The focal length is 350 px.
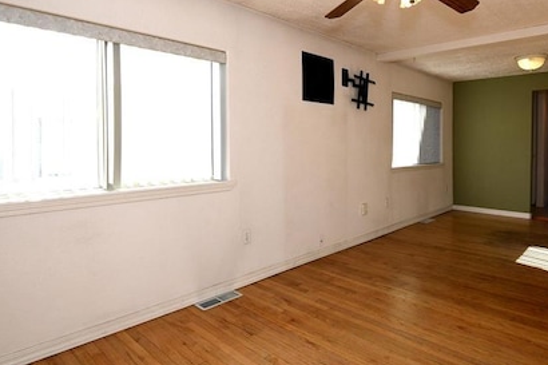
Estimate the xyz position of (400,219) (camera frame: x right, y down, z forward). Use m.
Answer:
(1.98, 0.57, 5.28)

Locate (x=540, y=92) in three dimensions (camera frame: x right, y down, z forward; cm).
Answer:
(509, -170, 589)

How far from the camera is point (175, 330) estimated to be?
2727mm

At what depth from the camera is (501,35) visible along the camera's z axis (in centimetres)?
335

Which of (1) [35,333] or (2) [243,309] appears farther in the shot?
(2) [243,309]

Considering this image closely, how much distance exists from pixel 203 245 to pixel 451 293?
85.8 inches

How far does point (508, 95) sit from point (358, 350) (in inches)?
221

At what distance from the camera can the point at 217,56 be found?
10.1 feet

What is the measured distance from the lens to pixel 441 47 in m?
3.87

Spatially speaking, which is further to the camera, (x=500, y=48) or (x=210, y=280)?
(x=500, y=48)

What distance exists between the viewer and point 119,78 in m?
2.69

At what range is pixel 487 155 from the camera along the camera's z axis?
6040 millimetres

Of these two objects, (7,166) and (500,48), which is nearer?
(7,166)

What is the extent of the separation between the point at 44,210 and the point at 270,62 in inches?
84.6

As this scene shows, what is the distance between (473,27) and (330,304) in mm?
3061

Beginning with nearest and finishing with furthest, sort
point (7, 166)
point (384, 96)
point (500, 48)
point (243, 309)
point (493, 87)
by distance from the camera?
point (7, 166) → point (243, 309) → point (500, 48) → point (384, 96) → point (493, 87)

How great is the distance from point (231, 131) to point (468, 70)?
4.31m

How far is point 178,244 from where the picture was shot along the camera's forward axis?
3015 mm

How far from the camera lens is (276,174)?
141 inches

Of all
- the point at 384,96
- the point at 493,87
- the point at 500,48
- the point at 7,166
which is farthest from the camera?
the point at 493,87

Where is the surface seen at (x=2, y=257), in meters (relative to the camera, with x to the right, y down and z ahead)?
(-1.50, 0.41, 2.33)

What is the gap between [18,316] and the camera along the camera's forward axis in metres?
2.41

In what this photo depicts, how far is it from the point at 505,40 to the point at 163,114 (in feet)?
11.5
